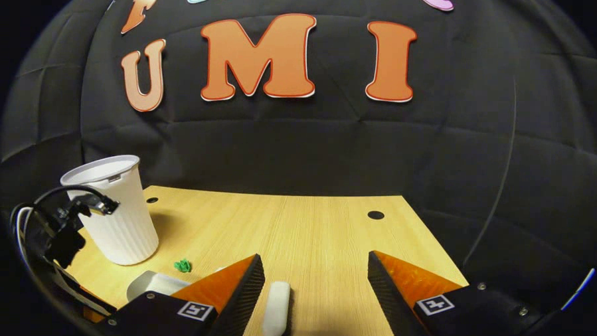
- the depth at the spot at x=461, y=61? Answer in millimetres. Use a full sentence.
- From the viewpoint of this photo, the spot at x=461, y=61 is 557mm away.
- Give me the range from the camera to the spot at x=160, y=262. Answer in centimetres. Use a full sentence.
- The range from the camera to the spot at x=160, y=262 is 37.1cm.
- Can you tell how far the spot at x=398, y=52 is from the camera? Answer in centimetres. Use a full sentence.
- The spot at x=398, y=52 is at a depth of 56.5cm.
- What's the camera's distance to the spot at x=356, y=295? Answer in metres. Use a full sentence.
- The estimated depth of the spot at x=356, y=295 from the camera is 0.323m.
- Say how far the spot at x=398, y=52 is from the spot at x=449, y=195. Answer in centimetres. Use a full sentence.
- Measured point to point, the spot at x=398, y=52 and the spot at x=449, y=195 are 65.7cm apart.
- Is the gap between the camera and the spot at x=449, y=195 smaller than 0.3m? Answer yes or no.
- No.
